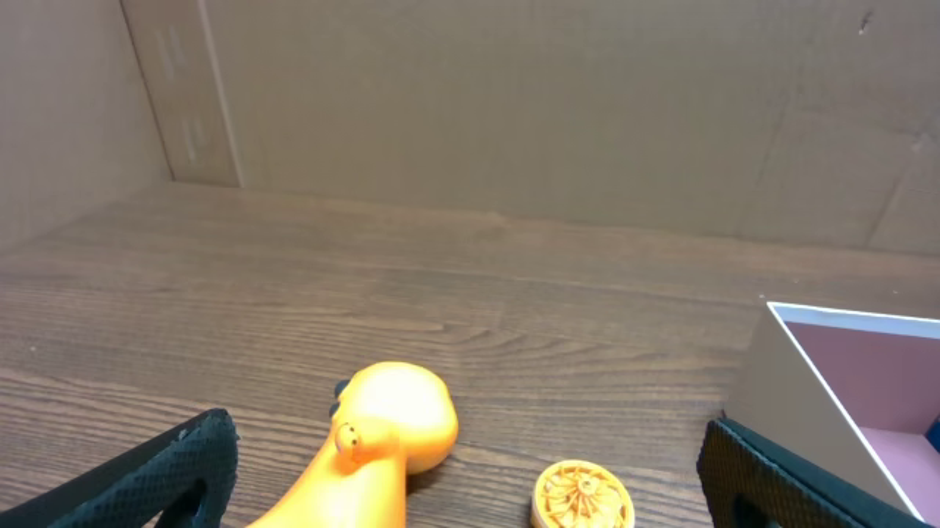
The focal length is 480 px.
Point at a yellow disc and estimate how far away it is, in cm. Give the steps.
Location: (579, 496)
Edge pixels: (533, 494), (627, 494)
Span in pixels = 627 - 533 = 94 px
Actual span ≈ 5.0 cm
Distance = focal length × actual span / span in pixels = 480 × 5.0 / 94 = 25.5 cm
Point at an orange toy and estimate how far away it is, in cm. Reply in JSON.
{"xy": [392, 427], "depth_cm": 23.4}
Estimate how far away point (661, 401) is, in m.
0.34
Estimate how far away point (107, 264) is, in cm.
47.5
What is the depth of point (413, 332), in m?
0.40
